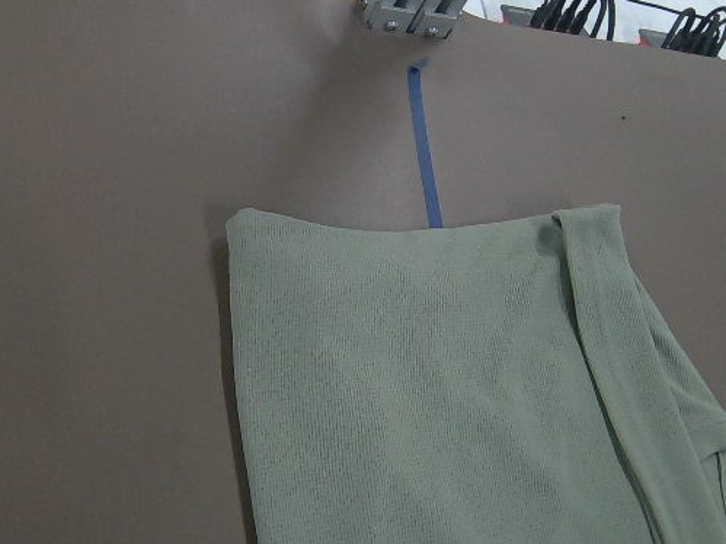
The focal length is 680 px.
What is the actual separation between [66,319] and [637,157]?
43.9 cm

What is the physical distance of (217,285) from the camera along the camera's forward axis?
38.6 cm

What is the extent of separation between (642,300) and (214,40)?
0.347 metres

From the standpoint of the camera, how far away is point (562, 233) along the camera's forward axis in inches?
19.07

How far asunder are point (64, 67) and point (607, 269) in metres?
0.383

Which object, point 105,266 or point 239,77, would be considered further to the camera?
point 239,77

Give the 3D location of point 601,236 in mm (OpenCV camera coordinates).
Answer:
(170, -25, 494)

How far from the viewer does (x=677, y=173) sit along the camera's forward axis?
55.8 centimetres

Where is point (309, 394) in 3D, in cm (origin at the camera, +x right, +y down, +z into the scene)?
(-3.0, 6.9, 37.7)

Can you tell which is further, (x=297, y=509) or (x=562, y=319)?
(x=562, y=319)

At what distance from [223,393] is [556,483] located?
0.206 meters

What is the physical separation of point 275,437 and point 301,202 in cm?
14.8

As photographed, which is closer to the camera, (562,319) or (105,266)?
(105,266)

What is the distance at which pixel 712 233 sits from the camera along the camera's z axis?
0.545m

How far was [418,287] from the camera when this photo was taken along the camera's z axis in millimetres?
431

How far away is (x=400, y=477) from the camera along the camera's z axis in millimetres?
377

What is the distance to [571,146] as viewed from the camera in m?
0.529

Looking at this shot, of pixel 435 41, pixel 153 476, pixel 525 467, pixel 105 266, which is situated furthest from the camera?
pixel 435 41

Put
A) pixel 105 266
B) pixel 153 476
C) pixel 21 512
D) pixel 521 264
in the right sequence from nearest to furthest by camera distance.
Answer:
pixel 21 512 → pixel 153 476 → pixel 105 266 → pixel 521 264

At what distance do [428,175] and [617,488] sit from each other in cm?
23.4

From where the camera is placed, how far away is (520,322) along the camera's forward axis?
1.468 feet

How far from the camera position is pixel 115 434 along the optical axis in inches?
13.19

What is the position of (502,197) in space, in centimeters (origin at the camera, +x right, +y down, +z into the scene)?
(9.8, -5.3, 48.6)
